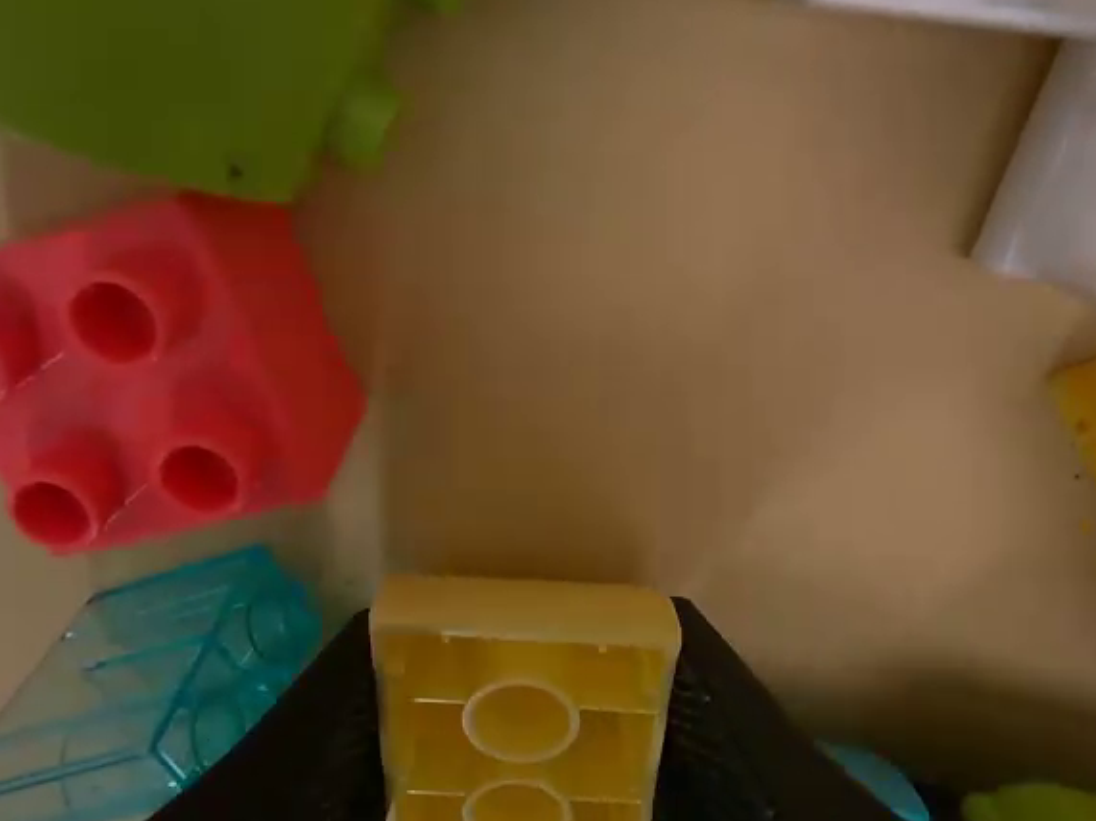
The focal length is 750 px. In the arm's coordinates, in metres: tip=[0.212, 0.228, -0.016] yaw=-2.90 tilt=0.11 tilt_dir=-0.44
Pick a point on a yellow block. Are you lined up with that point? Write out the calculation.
Yellow block: pixel (523, 720)
Spot straight below the gripper: (526, 645)
Error right in the picture ≈ 0.001 m
Error up in the picture ≈ -0.001 m
Picture right, in the arm's axes = (cos(yaw), sin(yaw)) = (cos(-2.90), sin(-2.90)) = (-0.971, -0.239)
Picture up, in the arm's axes = (-sin(yaw), cos(yaw)) = (0.239, -0.971)
Move = error right × picture right + error up × picture up = 0.001 × (-0.971, -0.239) + (-0.001) × (0.239, -0.971) = (-0.001, 0.001) m
Target = tip + move = (0.212, 0.228) + (-0.001, 0.001) = (0.211, 0.229) m
Length of the move = √((-0.001)² + 0.001²) = 0.001 m
Lined up (within 0.02 m)? 0.001 < 0.02, so yes
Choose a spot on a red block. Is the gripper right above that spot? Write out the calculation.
Red block: pixel (152, 367)
Spot straight below the gripper: (526, 645)
Error right in the picture ≈ -0.033 m
Error up in the picture ≈ 0.042 m
Picture right, in the arm's axes = (cos(yaw), sin(yaw)) = (cos(-2.90), sin(-2.90)) = (-0.971, -0.239)
Picture up, in the arm's axes = (-sin(yaw), cos(yaw)) = (0.239, -0.971)
Move = error right × picture right + error up × picture up = -0.033 × (-0.971, -0.239) + 0.042 × (0.239, -0.971) = (0.042, -0.033) m
Target = tip + move = (0.212, 0.228) + (0.042, -0.033) = (0.254, 0.195) m
Length of the move = √(0.042² + (-0.033)²) = 0.053 m
Lined up (within 0.02 m)? 0.053 ≥ 0.02, so no
